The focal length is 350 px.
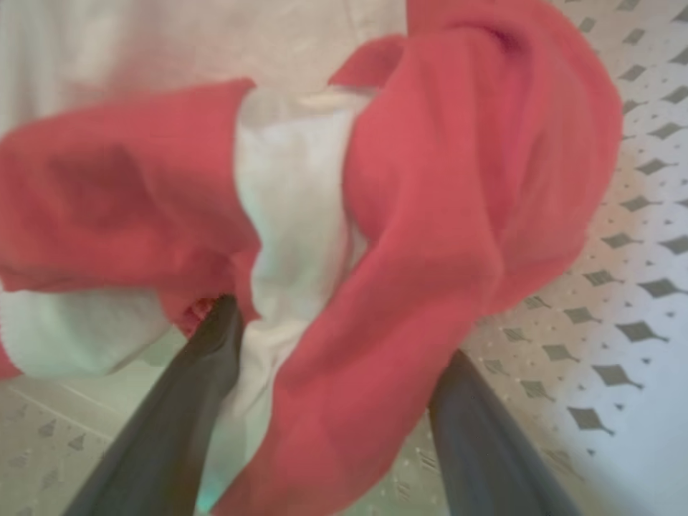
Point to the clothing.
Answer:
[434, 201]

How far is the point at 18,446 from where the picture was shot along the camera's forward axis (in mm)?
130

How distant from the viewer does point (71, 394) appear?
155 millimetres

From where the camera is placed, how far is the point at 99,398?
159 millimetres

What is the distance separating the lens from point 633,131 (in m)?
0.113

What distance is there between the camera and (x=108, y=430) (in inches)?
6.19

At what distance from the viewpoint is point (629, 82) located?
0.115 meters

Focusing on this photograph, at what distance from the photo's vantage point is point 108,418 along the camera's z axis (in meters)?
0.159

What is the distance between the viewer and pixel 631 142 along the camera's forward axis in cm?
11.3
